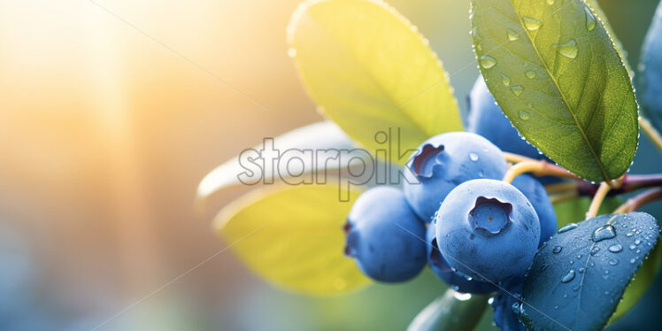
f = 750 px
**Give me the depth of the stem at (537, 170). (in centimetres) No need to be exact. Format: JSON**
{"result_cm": 11}

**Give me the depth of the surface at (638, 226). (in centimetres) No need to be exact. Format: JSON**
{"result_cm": 9}

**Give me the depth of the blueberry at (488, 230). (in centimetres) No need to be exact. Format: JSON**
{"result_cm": 9}

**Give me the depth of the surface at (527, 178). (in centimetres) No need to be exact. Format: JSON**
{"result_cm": 11}

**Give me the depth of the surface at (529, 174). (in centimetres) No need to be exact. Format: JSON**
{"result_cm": 11}

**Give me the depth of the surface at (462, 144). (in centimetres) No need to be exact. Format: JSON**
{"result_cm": 10}

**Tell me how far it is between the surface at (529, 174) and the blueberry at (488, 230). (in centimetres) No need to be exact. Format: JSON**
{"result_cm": 2}

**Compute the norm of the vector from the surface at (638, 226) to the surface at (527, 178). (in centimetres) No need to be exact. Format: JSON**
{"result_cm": 2}

